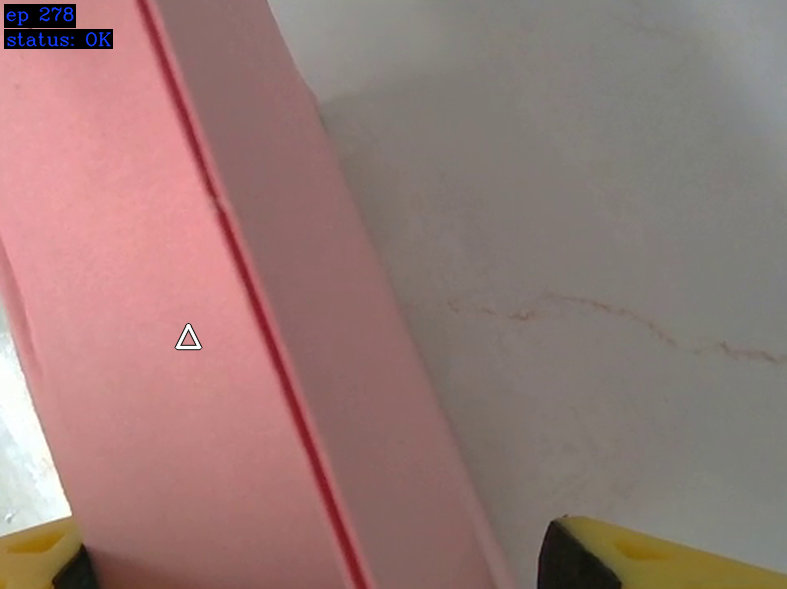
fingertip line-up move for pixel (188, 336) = 16 mm left, 41 mm up
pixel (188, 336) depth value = 67 mm
